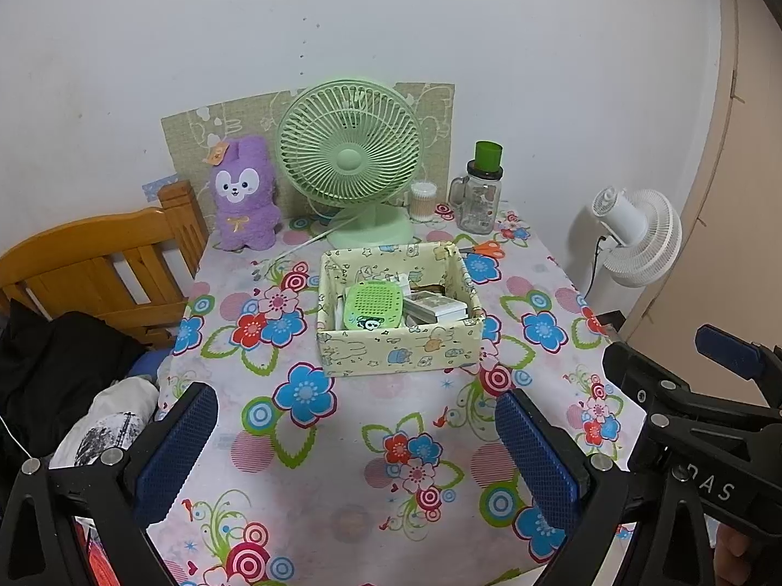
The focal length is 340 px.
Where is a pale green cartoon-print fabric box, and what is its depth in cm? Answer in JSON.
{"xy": [349, 352], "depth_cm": 39.4}
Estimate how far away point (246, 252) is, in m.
0.657
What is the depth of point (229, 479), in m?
0.337
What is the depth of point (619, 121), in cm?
62.1
